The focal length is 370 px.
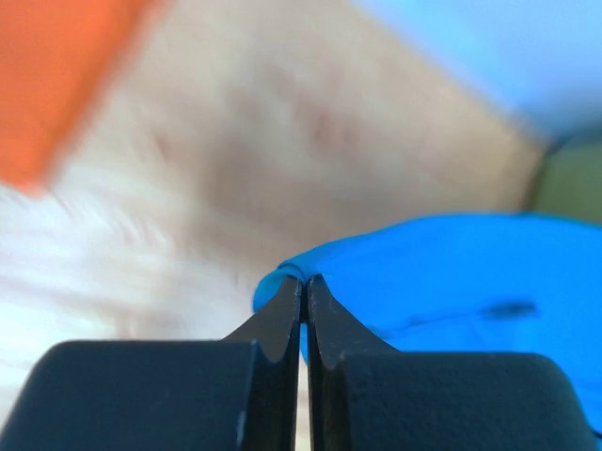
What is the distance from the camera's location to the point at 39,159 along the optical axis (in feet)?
0.905

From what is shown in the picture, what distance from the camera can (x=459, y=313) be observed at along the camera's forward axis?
0.303 metres

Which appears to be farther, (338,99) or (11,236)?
(338,99)

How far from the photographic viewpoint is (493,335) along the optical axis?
1.063 feet

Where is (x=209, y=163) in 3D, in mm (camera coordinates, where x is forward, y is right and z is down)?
(364, -97, -64)

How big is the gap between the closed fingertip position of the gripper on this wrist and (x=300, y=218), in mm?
263

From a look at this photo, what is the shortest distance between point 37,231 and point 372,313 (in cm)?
28.3

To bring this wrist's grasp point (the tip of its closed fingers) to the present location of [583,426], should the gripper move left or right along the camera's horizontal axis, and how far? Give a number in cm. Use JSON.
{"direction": "right", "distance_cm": 2.4}

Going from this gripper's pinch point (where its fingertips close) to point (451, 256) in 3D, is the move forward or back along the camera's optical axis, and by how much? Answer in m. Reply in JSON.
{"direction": "forward", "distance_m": 0.130}

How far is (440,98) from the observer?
49.1 centimetres

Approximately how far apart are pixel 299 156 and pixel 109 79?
194 mm

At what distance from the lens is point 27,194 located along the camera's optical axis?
30.0 cm

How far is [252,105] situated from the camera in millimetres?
380

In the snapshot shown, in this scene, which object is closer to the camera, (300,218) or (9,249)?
(9,249)

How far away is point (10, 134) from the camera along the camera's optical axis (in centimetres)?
26.8

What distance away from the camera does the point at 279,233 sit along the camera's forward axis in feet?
1.315

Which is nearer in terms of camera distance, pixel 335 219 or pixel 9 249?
pixel 9 249

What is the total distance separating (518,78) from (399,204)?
0.218 metres

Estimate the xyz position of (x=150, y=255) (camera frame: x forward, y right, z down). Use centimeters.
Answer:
(34.4, -14.8, 2.5)

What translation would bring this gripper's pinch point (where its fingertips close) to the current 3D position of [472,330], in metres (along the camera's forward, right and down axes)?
(0.165, 0.143, 0.068)

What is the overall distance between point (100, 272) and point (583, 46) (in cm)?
53.3

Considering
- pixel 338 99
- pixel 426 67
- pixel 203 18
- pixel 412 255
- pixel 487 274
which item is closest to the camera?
pixel 412 255

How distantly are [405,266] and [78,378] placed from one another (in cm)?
24.4

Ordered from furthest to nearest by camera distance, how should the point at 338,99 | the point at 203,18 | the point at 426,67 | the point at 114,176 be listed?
the point at 426,67
the point at 338,99
the point at 203,18
the point at 114,176

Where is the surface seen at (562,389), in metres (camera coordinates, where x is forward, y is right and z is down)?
(0.031, 0.022, 0.014)

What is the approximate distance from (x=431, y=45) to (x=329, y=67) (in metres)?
0.142

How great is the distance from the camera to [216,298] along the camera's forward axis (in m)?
0.374
